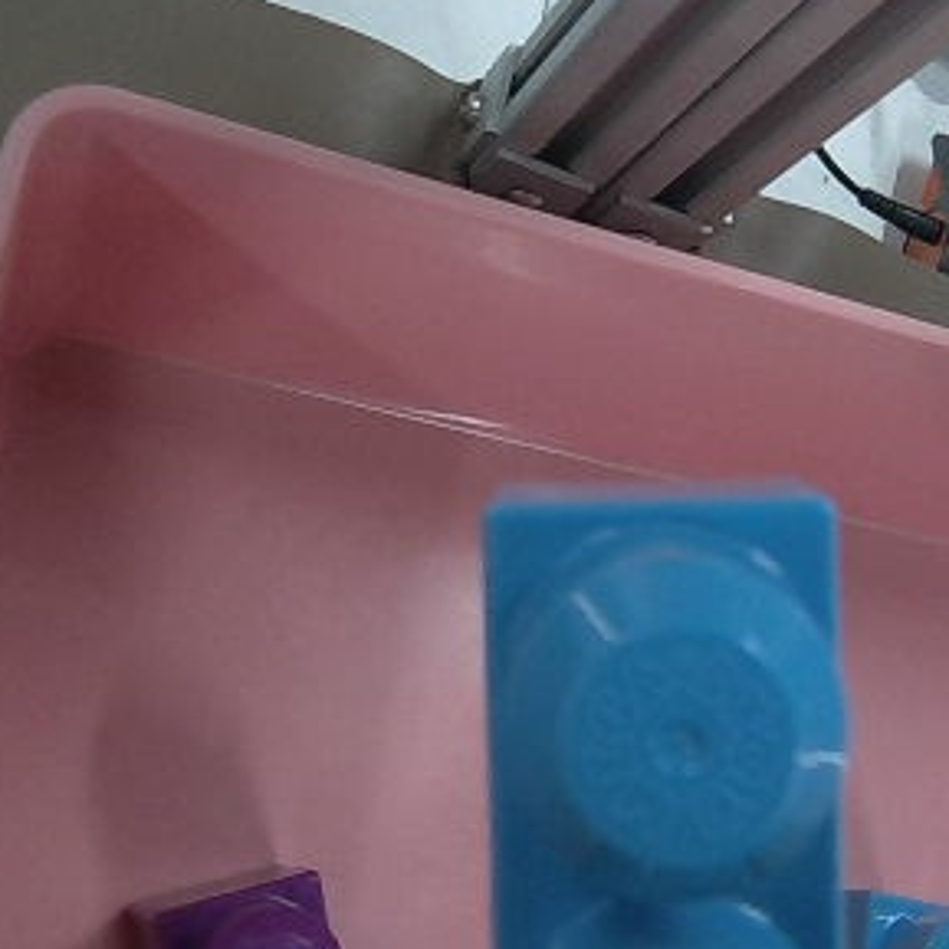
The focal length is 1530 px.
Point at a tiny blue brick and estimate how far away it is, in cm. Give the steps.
Pixel: (668, 704)
Opposite edges: (492, 804), (840, 801)
Apparent size = sqrt((840 - 492)^2 + (804 - 801)^2) = 348 px
Actual size ≈ 3.2 cm
Depth = focal length * actual size / apparent size = 1530 * 3.2 / 348 = 14.1 cm
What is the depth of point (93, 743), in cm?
31.7
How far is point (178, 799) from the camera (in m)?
0.32
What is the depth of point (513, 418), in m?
0.36
